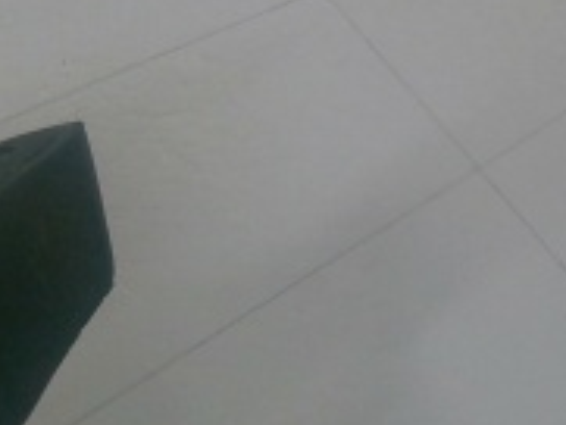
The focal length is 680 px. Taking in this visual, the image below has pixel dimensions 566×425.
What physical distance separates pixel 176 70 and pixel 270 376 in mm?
109

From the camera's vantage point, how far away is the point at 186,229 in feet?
0.69

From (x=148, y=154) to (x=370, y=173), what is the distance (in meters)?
0.07

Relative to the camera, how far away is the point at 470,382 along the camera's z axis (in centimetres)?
19.0

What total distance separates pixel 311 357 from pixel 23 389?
0.12m

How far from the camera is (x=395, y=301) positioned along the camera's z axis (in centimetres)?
20.1

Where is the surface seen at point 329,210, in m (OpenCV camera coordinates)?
(0.016, 0.000, 0.215)

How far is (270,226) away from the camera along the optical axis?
0.21 m

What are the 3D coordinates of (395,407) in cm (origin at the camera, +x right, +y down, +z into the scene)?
(3.2, 5.4, 18.7)

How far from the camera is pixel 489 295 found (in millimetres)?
203

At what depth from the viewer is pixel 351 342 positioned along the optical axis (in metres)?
0.20

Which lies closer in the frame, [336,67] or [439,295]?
[439,295]

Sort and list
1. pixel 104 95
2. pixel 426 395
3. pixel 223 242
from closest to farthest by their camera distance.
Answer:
pixel 426 395, pixel 223 242, pixel 104 95

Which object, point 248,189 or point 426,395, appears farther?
point 248,189

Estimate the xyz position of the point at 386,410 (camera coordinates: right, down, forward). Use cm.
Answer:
(2.9, 5.5, 18.6)

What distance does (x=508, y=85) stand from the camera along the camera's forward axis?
0.791 ft

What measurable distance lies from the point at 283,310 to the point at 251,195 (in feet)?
0.13

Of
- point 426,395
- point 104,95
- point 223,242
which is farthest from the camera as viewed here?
point 104,95

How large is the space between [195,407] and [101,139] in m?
0.09

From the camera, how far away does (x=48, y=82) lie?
233 millimetres

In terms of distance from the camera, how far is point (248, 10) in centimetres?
25.1

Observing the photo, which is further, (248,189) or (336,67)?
(336,67)

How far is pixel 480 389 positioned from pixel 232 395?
0.07 metres
